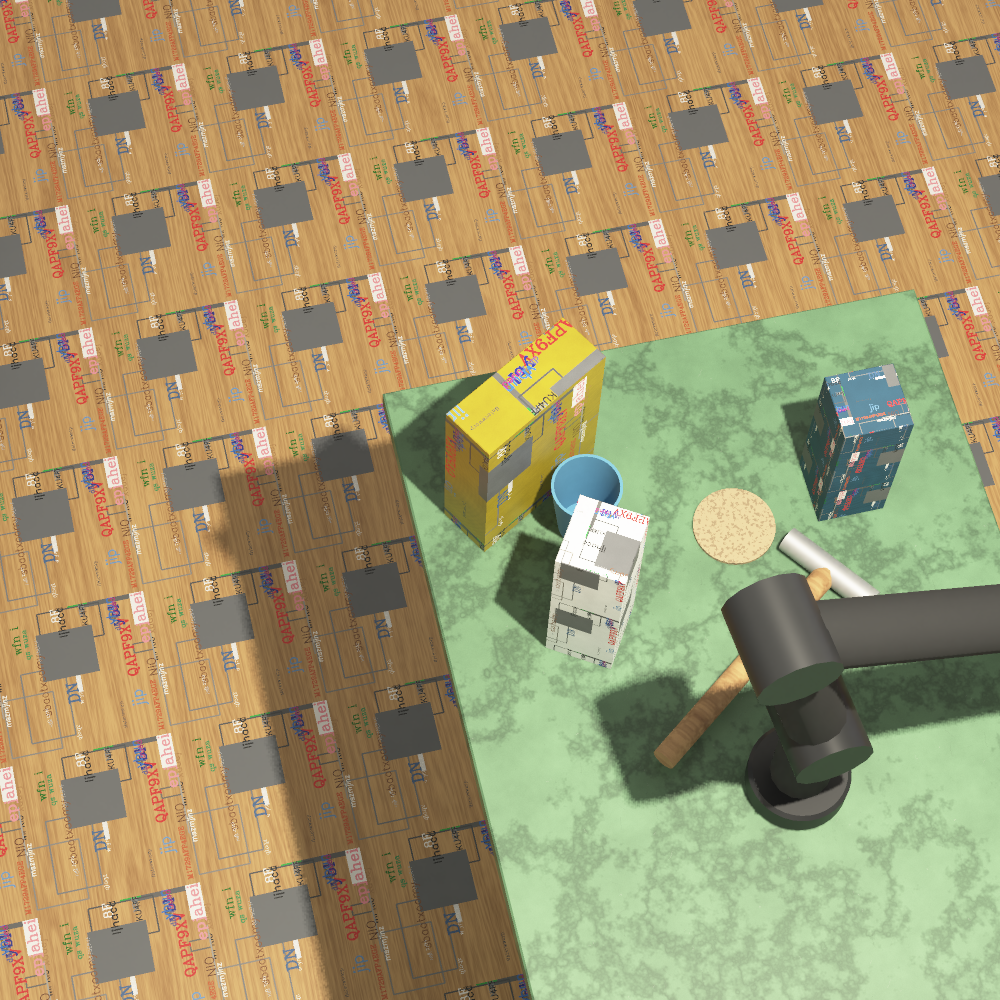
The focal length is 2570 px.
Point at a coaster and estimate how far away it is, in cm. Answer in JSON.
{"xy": [734, 526], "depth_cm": 266.1}
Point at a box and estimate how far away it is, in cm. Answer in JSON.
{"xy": [521, 432], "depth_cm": 246.7}
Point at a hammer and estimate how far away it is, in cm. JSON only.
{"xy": [735, 674], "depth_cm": 256.6}
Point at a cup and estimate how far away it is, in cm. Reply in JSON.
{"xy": [585, 482], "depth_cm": 263.6}
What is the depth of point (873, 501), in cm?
265.6
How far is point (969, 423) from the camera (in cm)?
362.9
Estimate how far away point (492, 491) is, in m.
2.527
